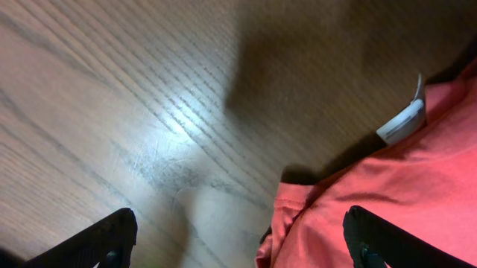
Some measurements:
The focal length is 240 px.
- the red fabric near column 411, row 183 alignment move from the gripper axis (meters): 0.111 right, then 0.024 down
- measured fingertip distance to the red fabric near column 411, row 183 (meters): 0.126
